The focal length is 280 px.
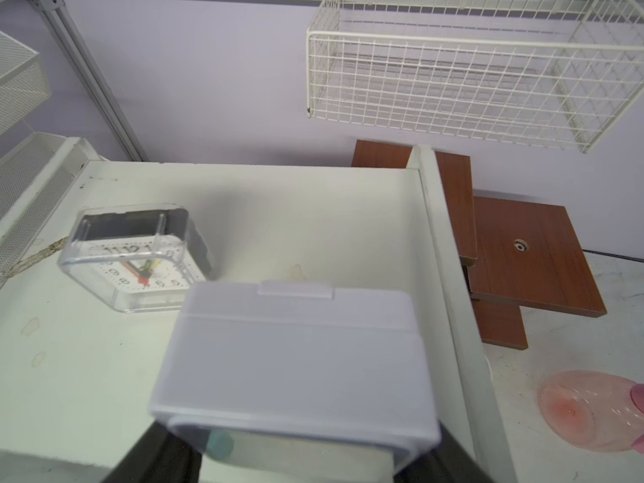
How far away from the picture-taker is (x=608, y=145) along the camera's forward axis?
44.5 cm

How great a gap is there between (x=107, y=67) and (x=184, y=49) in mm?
192

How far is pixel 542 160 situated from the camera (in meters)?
0.480

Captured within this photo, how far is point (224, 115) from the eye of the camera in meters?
0.529

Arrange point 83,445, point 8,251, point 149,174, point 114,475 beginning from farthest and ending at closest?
1. point 149,174
2. point 8,251
3. point 83,445
4. point 114,475

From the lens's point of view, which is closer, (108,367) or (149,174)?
(108,367)

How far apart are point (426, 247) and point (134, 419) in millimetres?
193

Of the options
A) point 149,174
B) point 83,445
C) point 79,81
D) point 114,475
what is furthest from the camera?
point 79,81

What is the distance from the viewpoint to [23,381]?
5.56 inches

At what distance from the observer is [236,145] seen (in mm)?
581

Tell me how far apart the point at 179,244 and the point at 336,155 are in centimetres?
45.4

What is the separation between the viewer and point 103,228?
0.129 meters

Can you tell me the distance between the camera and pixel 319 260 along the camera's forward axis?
0.620 ft

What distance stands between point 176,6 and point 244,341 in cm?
52.8

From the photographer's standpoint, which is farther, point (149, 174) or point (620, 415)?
point (620, 415)

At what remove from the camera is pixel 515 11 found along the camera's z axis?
0.329m

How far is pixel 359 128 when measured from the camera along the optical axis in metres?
0.496

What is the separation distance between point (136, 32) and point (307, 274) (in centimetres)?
52.8

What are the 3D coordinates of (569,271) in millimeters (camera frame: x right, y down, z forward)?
(309, 34, 393)

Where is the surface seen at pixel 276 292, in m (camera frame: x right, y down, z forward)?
(-0.012, 0.012, 0.071)

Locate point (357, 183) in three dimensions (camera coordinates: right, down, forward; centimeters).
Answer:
(2.7, -4.3, 22.8)

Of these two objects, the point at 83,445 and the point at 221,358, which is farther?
the point at 83,445

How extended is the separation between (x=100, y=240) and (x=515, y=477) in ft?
0.650
